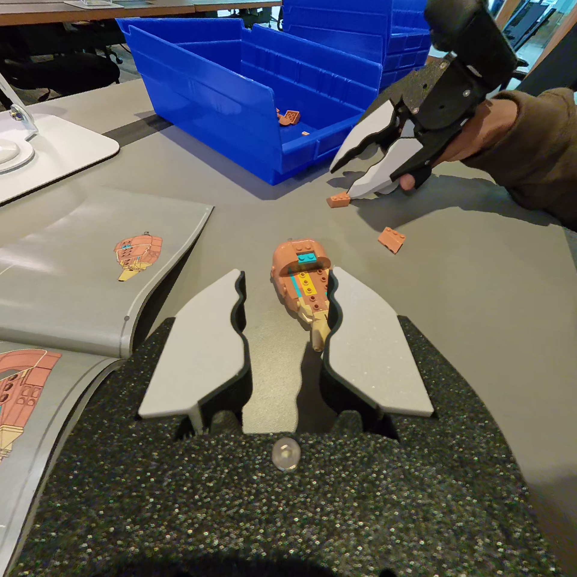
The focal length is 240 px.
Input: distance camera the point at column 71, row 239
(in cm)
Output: 20.6
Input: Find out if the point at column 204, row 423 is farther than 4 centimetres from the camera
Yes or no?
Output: yes
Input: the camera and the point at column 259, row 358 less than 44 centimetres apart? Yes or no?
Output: yes
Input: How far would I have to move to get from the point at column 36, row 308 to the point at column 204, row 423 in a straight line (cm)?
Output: 17.0
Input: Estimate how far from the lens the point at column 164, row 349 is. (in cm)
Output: 7.9
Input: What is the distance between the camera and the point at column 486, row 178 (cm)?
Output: 38.6
